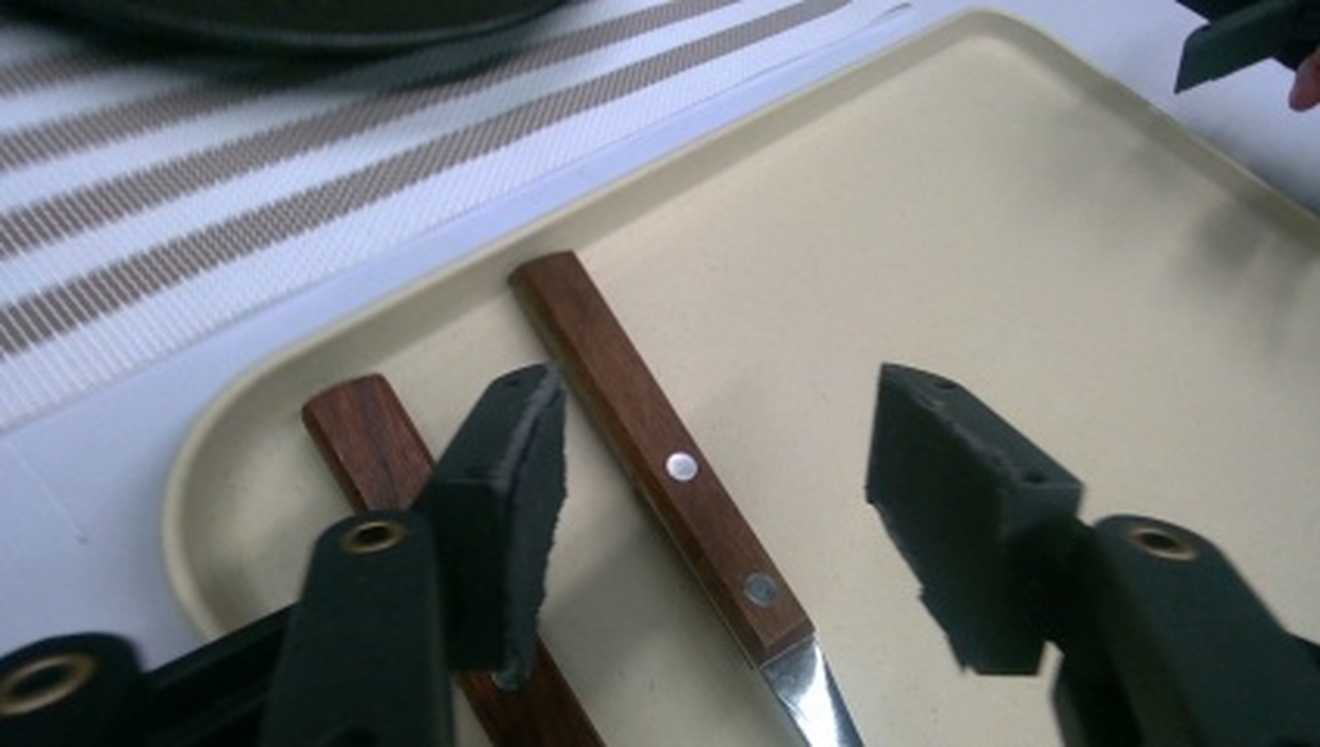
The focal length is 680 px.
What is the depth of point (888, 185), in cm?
23.0
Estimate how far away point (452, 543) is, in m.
0.070
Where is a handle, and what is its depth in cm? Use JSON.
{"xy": [356, 415], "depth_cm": 12.4}
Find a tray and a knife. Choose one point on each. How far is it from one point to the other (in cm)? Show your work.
Tray: pixel (963, 222), depth ≈ 23.1 cm
Knife: pixel (602, 365), depth ≈ 14.2 cm
Gap in the image plane ≈ 12.6 cm
Depth gap = 23.1 - 14.2 = 8.9 cm
Distance = √(gap in the image plane² + depth gap²) = √(12.6² + 8.9²) = 15.4 cm
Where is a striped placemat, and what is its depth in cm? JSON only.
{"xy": [213, 178], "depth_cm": 15.8}
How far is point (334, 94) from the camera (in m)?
0.183
